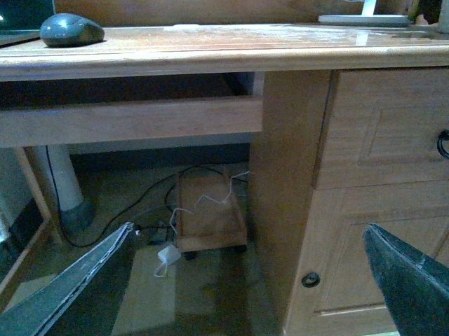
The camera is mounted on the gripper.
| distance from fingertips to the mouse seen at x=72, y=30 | 412mm |
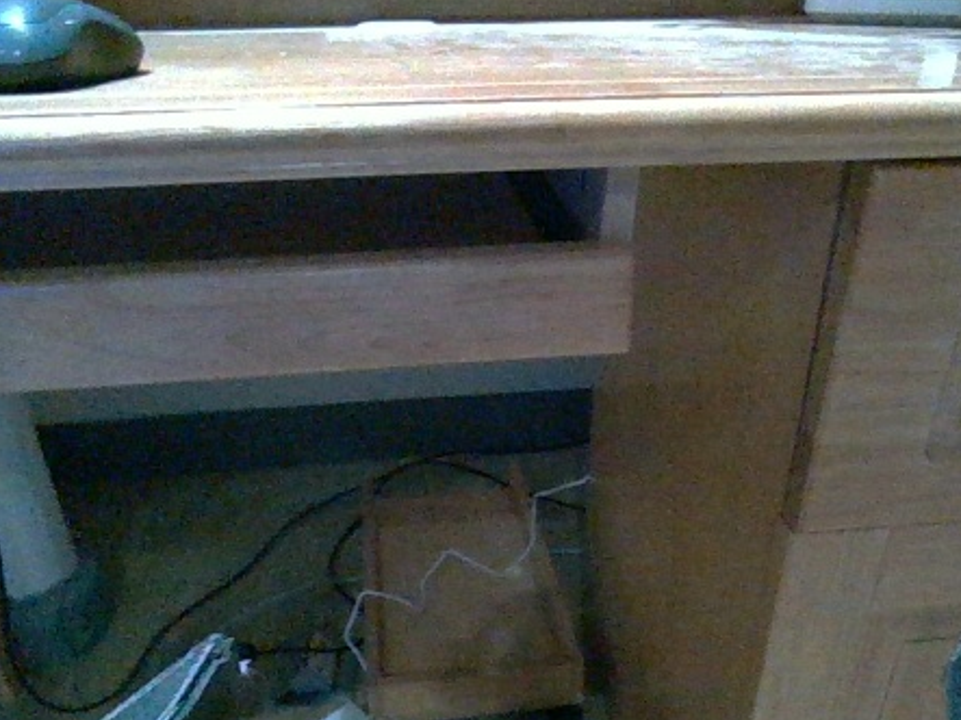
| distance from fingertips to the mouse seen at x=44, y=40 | 411mm |
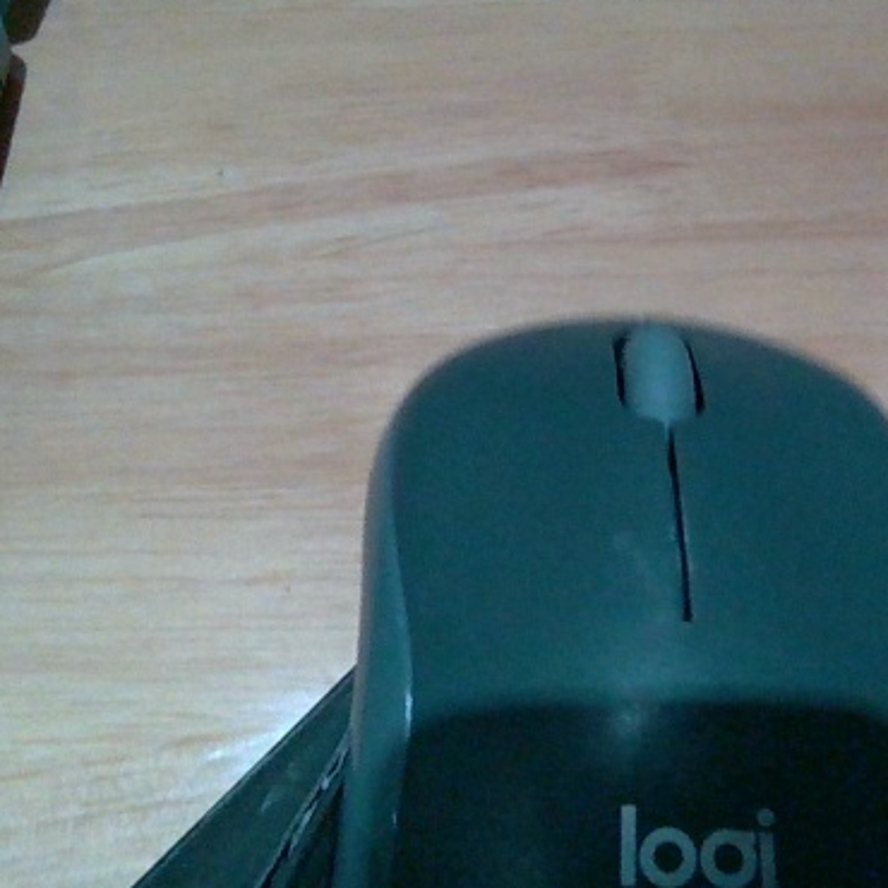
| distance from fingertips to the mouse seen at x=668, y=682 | 26mm |
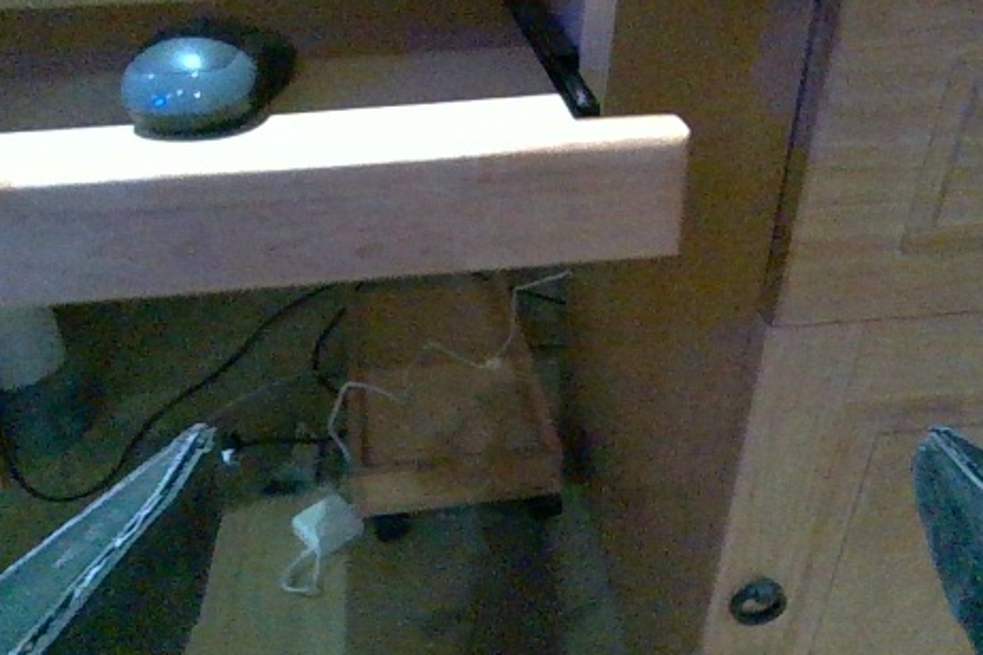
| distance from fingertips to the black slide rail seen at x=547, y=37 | 303mm |
